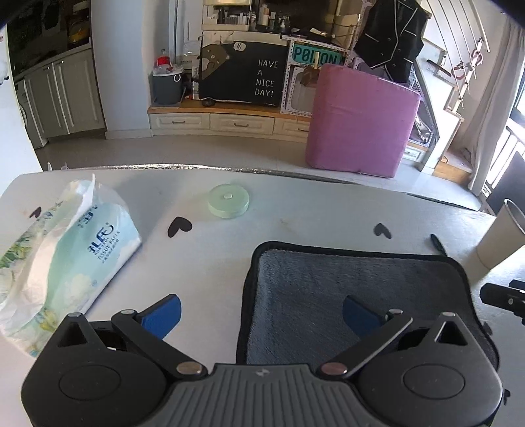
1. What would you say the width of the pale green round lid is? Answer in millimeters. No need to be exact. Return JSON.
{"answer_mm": 48}
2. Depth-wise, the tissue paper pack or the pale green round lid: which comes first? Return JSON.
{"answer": "tissue paper pack"}
